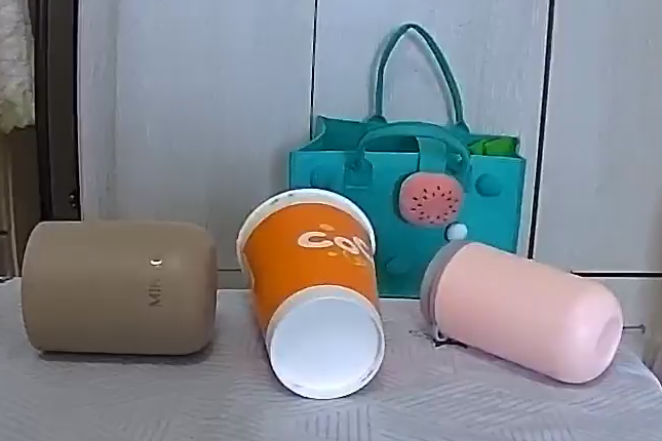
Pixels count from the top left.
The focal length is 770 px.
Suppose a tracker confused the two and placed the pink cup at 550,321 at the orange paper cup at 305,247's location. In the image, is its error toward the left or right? left
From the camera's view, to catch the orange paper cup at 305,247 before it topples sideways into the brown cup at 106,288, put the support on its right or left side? left
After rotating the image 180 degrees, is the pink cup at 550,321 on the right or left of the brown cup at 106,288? left
